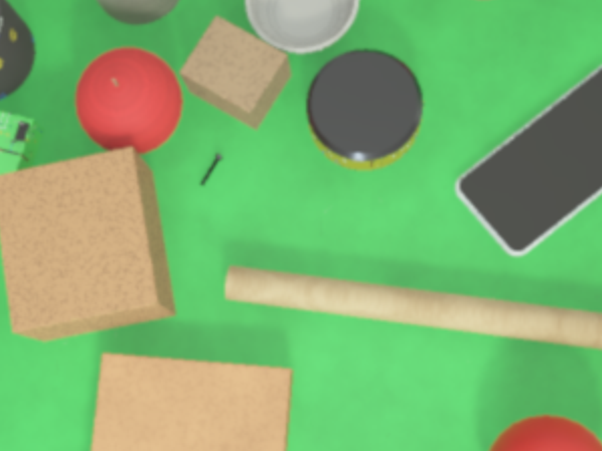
The surface at (95, 224) has a depth from the camera of 67.8cm.
In the real scene, the hammer seen at (508, 319) and the surface at (95, 224) are separated by 29.4cm, point to point.
From where the picture was taken, the hammer seen at (508, 319) is about 69.1cm away.
A string stretched from the surface at (566, 101) to the surface at (258, 23) would measure 23.6cm.
In camera coordinates, the surface at (55, 258) has a depth of 67.5cm.
The range from the camera to the surface at (542, 270) is 72.2cm.
